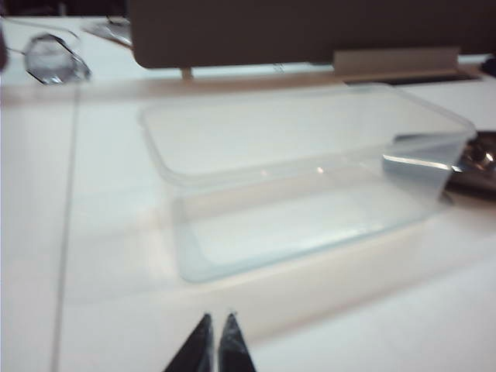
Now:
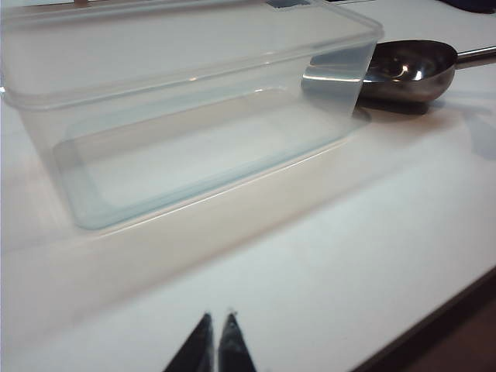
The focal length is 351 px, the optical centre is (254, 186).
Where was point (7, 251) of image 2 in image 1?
[125, 293]
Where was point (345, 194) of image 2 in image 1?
[428, 277]
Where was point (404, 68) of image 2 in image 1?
[490, 158]
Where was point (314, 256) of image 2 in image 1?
[398, 338]
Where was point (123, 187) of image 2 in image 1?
[220, 246]
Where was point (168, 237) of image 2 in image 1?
[259, 298]
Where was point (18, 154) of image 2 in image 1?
[136, 207]
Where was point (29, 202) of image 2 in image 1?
[144, 251]
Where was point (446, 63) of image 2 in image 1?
out of view
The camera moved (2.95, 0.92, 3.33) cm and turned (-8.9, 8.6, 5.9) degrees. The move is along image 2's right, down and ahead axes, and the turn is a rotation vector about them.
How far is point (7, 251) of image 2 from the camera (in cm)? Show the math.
In image 1: (125, 293)
Lens distortion: small
Corrected for the turn = (125, 293) rotated by (8.9, -8.6, -5.9) degrees = (77, 256)
Disparity in x = 77 - 7 = 70 px
Pixels from centre = 77 - 254 = -177 px
Depth = (focal length * move right - pixels from centre * move ahead) / disparity = (351 * 2.95 - (-177) * 3.33) / 70 = (1035.45 - (-589.41)) / 70 = 1624.86 / 70 = 23.2 cm
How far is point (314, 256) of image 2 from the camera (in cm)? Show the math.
In image 1: (398, 338)
Lens distortion: small
Corrected for the turn = (398, 338) rotated by (8.9, -8.6, -5.9) degrees = (345, 260)
Disparity in x = 345 - 314 = 31 px
Pixels from centre = 345 - 254 = 91 px
Depth = (focal length * move right - pixels from centre * move ahead) / disparity = (351 * 2.95 - 91 * 3.33) / 31 = (1035.45 - 303.03) / 31 = 732.42 / 31 = 23.6 cm
